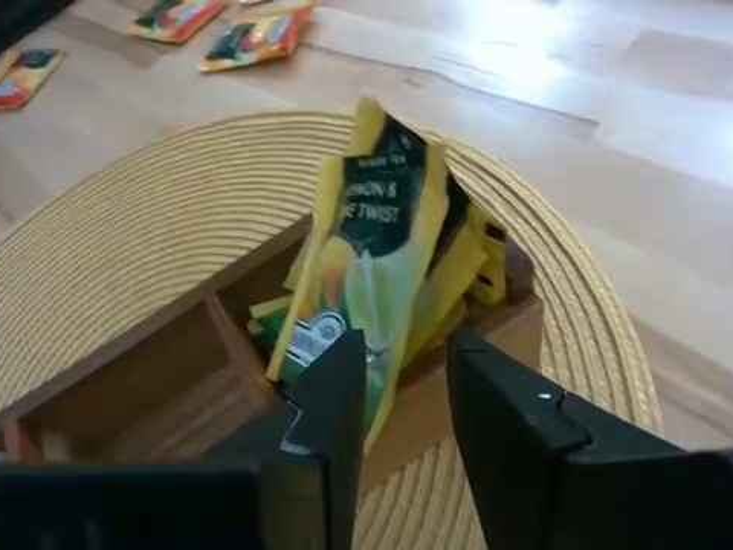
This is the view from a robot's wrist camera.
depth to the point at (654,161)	22.2 cm.
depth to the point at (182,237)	27.2 cm.
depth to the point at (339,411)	7.0 cm.
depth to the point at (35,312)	26.7 cm.
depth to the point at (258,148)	29.6 cm.
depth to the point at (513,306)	14.3 cm.
